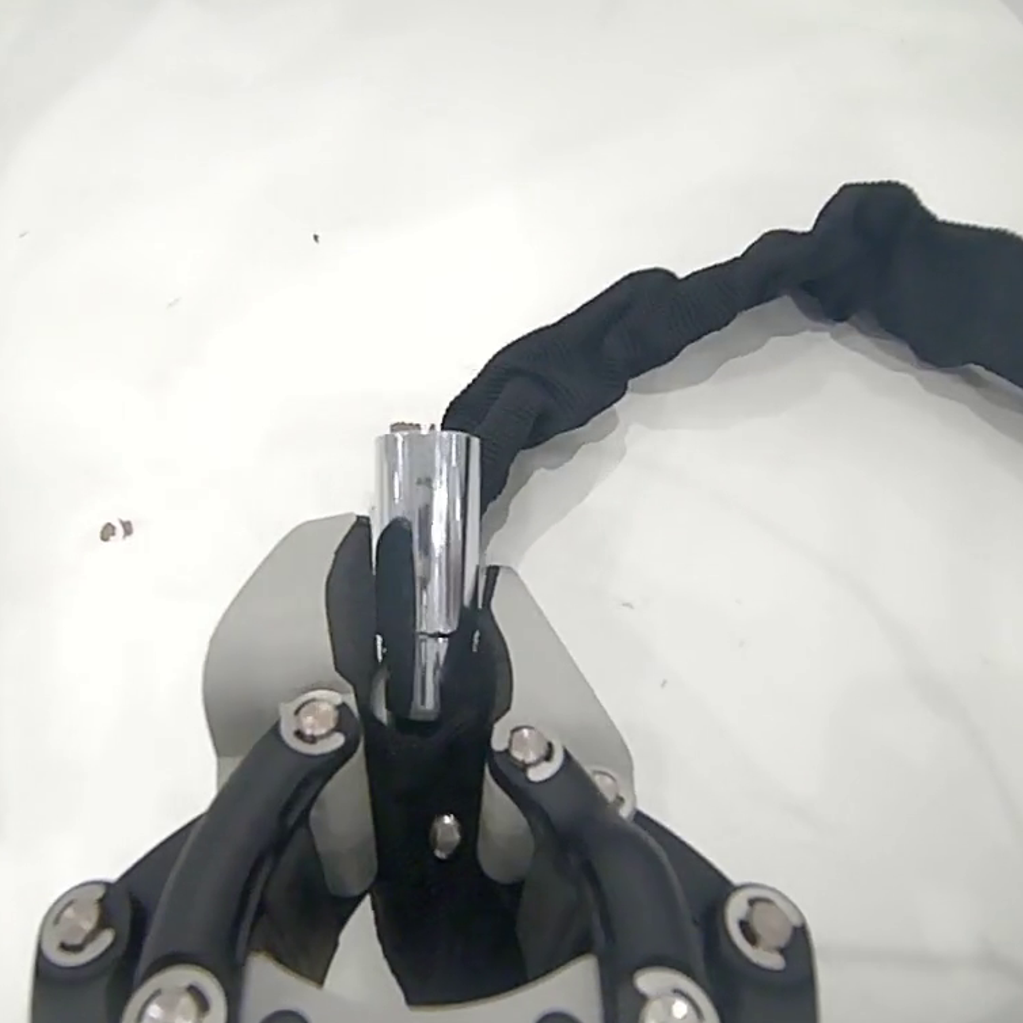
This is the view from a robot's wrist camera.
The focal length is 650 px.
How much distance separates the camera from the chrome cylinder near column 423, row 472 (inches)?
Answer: I'd say 4.7 inches.
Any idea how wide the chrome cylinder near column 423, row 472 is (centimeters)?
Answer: Just about 1.9 centimeters.
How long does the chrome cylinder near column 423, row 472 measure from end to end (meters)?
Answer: It measures roughly 0.051 meters.
